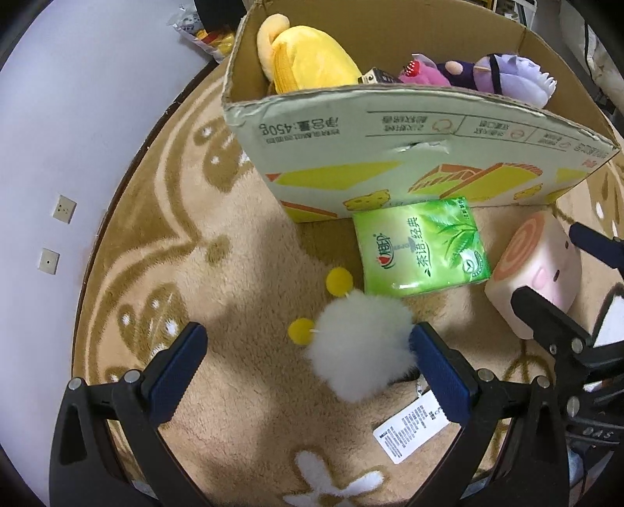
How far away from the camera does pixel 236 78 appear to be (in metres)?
0.069

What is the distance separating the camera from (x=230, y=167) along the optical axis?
0.198m

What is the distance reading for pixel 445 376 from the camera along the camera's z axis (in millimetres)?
71

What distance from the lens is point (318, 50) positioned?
0.100 meters

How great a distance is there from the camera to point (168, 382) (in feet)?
0.218

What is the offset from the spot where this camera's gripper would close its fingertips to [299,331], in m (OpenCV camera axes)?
(-0.005, 0.009, 0.003)

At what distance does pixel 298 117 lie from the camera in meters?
0.064

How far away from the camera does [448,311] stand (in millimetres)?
135

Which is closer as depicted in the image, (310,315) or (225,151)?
(310,315)

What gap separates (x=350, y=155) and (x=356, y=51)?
14.7cm

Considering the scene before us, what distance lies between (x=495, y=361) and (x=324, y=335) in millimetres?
130

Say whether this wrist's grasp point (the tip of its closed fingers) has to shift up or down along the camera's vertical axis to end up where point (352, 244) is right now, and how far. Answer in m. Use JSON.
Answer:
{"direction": "up", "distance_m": 0.042}

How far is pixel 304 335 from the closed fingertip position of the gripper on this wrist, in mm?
11

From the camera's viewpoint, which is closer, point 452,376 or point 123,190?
point 452,376

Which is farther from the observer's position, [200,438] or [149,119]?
[149,119]

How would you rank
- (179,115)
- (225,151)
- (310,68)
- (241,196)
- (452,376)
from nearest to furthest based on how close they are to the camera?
(452,376) → (310,68) → (241,196) → (225,151) → (179,115)

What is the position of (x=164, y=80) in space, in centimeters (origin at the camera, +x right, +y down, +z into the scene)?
(-63.2, -76.5, 70.0)

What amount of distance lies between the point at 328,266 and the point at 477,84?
0.183 metres

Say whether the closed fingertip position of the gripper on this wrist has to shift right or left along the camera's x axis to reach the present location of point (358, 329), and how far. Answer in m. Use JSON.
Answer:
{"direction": "right", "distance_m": 0.023}

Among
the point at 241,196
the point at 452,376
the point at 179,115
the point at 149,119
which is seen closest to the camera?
the point at 452,376

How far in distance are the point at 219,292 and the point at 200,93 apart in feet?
0.923

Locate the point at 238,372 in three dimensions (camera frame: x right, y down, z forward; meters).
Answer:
(-0.048, 0.080, 0.145)

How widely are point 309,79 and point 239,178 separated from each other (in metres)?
0.109

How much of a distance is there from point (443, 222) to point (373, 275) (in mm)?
51

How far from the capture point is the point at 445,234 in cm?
11.8

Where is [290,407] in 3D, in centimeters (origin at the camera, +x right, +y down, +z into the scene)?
(-1.2, 10.1, 13.6)

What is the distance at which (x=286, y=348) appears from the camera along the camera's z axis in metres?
0.144
